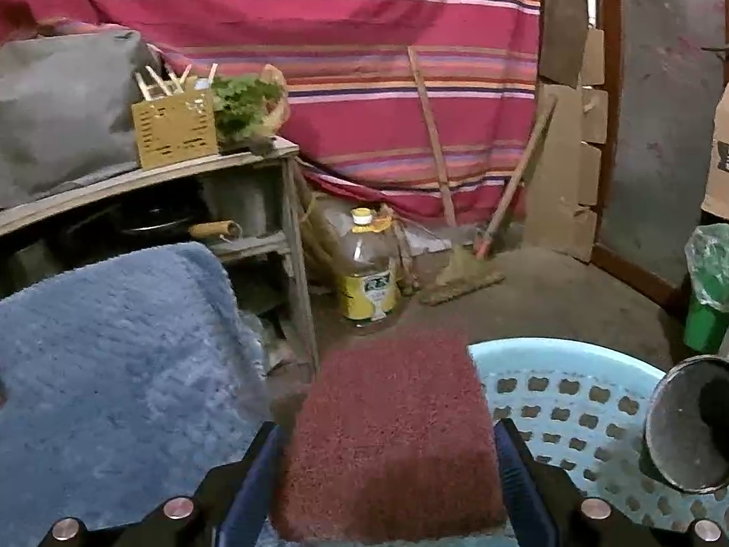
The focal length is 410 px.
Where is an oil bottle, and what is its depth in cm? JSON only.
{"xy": [369, 277], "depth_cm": 106.3}
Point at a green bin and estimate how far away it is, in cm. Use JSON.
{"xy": [718, 290], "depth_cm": 68.7}
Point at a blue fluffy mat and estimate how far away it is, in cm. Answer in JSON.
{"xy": [107, 383], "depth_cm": 22.0}
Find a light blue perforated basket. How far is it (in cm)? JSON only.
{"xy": [585, 409], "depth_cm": 26.3}
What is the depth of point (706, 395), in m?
0.126
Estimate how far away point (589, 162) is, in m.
1.332
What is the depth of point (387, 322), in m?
1.172
